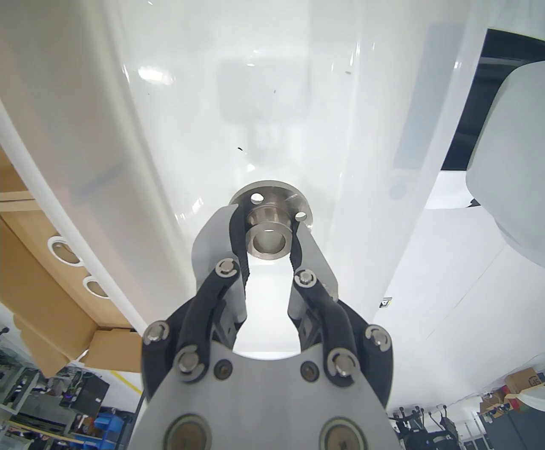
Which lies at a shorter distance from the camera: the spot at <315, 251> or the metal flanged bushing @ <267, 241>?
spot at <315, 251>
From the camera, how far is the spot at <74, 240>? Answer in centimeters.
12.2
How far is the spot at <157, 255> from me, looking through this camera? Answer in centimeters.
22.0
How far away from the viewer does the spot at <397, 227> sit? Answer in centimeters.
22.0
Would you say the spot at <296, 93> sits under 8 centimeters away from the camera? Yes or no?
No
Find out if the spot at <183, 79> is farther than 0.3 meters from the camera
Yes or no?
No
